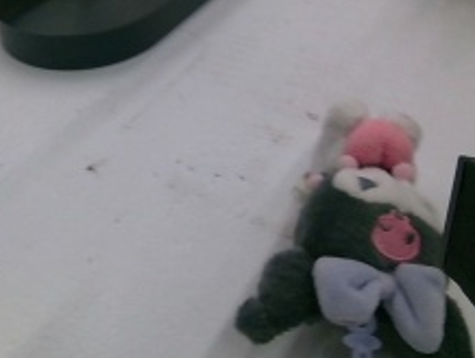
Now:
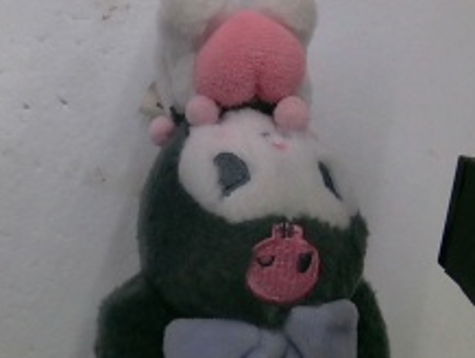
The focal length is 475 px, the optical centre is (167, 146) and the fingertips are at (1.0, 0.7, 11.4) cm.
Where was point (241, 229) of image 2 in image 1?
[371, 206]
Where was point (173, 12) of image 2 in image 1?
[335, 112]
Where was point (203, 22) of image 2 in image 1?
[353, 119]
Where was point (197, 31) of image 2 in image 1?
[348, 124]
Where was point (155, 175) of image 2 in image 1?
[314, 192]
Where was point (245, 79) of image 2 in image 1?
[377, 146]
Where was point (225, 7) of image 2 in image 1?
[367, 115]
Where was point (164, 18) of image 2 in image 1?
[328, 118]
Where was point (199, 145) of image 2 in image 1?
[346, 172]
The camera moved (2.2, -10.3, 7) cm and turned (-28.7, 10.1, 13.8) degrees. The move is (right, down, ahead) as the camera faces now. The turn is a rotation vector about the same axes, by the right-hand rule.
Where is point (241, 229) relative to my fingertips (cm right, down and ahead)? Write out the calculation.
Match in image 1: (371, 206)
Lens distortion: small
Without the rotation = (371, 206) rotated by (28.7, -10.1, -13.8) degrees = (269, -79)
Parallax in y = -79 - 229 = -308 px
Pixels from centre = -79 - 146 = -225 px
Depth = (focal length * move down - pixels from centre * move ahead) / parallax = (475 * (-10.3) - (-225) * 7) / (-308) = (-4892.5 - (-1575)) / (-308) = -3317.5 / (-308) = 10.8 cm
Right of the camera = (x - centre x) * depth / focal length = (241 - 167) * 10.8 / 475 = 1.7 cm
Down from the camera = (y - centre y) * depth / focal length = (229 - 146) * 10.8 / 475 = 1.9 cm
Offset = (right, down, depth) - fingertips = (1.7, 1.9, 10.8) - (1.0, 0.7, 11.4) = (0.7, 1.2, -0.6) cm
Between the fingers? yes
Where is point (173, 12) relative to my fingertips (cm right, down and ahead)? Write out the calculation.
Match in image 1: (335, 112)
Lens distortion: small
Without the rotation = (335, 112) rotated by (28.7, -10.1, -13.8) degrees = (222, -188)
Parallax in y = -188 - 12 = -200 px
Pixels from centre = -188 - 146 = -334 px
Depth = (focal length * move down - pixels from centre * move ahead) / parallax = (475 * (-10.3) - (-334) * 7) / (-200) = (-4892.5 - (-2338)) / (-200) = -2554.5 / (-200) = 12.8 cm
Right of the camera = (x - centre x) * depth / focal length = (173 - 167) * 12.8 / 475 = 0.2 cm
Down from the camera = (y - centre y) * depth / focal length = (12 - 146) * 12.8 / 475 = -3.6 cm
Offset = (right, down, depth) - fingertips = (0.2, -3.6, 12.8) - (1.0, 0.7, 11.4) = (-0.8, -4.3, 1.4) cm
Between the fingers? no
